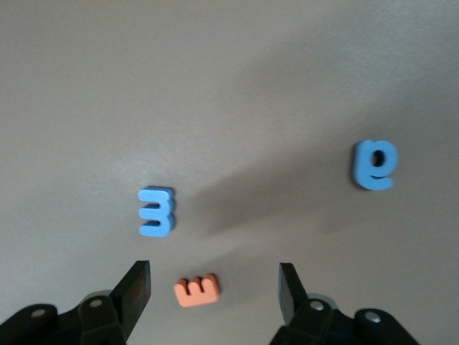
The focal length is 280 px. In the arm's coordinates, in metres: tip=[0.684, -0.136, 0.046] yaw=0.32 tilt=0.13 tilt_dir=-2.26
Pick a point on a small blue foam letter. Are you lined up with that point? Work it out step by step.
Small blue foam letter: pixel (376, 157)
Going straight down, the gripper lands at: (225, 246)
Error right in the picture ~ 0.107 m
Error up in the picture ~ 0.068 m
Picture right, in the arm's axes = (cos(yaw), sin(yaw)) = (cos(0.32), sin(0.32)) = (0.949, 0.315)
Picture up, in the arm's axes = (-sin(yaw), cos(yaw)) = (-0.315, 0.949)
Move = error right * picture right + error up * picture up = 0.107 * (0.949, 0.315) + 0.068 * (-0.315, 0.949) = (0.080, 0.098) m
Goal = tip + move = (0.684, -0.136) + (0.080, 0.098) = (0.764, -0.038) m
Length of the move = sqrt(0.080**2 + 0.098**2) = 0.127 m
Lined up (within 0.02 m)? 0.127 >= 0.02, so no
